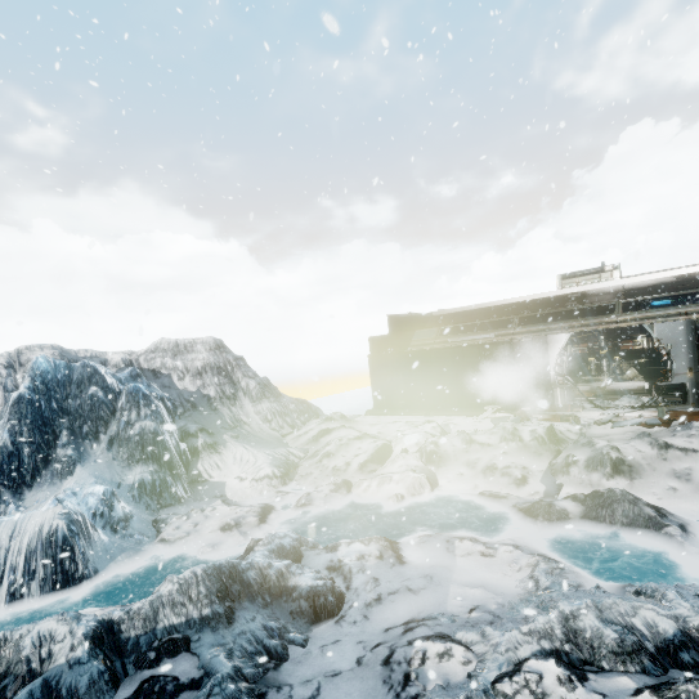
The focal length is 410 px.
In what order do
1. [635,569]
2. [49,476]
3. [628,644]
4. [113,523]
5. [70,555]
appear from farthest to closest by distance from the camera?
[49,476], [113,523], [70,555], [635,569], [628,644]

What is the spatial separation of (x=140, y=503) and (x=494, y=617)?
10156 mm

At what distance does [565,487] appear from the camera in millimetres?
9945

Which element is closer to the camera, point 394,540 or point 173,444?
point 394,540

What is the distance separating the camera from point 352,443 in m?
14.5

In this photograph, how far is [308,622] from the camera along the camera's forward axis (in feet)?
20.2

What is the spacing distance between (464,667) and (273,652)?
2.50m

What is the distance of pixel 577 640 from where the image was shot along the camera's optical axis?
187 inches

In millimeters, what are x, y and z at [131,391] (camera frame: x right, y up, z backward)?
(-8062, -1647, -15590)

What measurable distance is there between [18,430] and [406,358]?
14.4 m

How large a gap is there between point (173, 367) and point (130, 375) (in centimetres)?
205

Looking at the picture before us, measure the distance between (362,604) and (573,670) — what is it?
3163 mm

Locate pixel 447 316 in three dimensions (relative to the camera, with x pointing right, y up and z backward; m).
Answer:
(4.93, 1.60, -20.57)

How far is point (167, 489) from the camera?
12.8 m

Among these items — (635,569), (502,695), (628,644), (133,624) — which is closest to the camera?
(502,695)

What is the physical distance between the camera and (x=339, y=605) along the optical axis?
6426mm

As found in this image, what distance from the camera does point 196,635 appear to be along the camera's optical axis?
539 centimetres

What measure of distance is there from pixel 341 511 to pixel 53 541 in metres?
6.45

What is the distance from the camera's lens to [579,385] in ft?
65.9

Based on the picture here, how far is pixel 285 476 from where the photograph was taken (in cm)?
1359

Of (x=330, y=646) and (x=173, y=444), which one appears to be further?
(x=173, y=444)

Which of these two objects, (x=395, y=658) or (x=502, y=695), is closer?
(x=502, y=695)

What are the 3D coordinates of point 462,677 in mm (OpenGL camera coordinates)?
(1320, -3834, -4571)
